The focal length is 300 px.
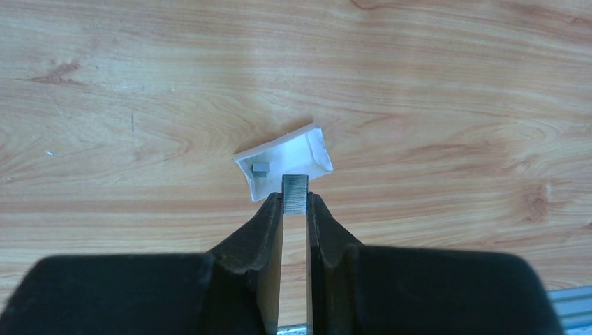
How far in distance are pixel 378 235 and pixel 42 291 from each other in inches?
9.06

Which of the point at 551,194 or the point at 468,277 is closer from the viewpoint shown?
the point at 468,277

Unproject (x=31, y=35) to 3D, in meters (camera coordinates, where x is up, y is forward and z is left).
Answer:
(0.061, 0.139, 0.122)

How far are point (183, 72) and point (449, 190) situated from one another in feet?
0.681

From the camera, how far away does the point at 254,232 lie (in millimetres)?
94

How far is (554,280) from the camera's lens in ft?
1.046

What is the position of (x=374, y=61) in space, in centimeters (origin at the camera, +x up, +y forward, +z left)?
(6.3, 17.9, -4.9)

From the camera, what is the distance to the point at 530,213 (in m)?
0.266

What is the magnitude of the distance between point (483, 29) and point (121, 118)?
22.2 centimetres

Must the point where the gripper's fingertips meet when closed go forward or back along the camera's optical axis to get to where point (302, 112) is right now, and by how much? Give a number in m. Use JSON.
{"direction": "forward", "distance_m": 0.033}

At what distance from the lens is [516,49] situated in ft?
0.644

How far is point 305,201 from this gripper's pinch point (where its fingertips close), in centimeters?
1.3

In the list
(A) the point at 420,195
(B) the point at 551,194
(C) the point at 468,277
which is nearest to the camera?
(C) the point at 468,277

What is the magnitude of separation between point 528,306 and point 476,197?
0.249m

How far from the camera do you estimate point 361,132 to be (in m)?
0.197

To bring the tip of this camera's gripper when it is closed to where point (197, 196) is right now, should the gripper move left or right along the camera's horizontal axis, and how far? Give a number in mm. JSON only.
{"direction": "left", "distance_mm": 55}

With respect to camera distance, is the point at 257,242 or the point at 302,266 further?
the point at 302,266

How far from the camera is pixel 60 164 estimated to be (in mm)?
165

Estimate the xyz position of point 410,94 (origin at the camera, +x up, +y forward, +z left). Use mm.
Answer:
(46, 193, -76)

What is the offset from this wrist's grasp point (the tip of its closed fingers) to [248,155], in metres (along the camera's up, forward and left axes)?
(0.024, 0.030, 0.020)

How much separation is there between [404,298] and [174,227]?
190mm

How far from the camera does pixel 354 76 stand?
0.180 meters

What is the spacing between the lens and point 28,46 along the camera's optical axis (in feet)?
0.460

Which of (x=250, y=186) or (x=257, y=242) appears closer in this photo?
(x=257, y=242)

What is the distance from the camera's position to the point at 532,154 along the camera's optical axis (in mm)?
238

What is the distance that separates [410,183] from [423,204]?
25 millimetres

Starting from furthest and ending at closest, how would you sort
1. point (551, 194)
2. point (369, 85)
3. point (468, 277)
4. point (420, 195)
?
1. point (551, 194)
2. point (420, 195)
3. point (369, 85)
4. point (468, 277)
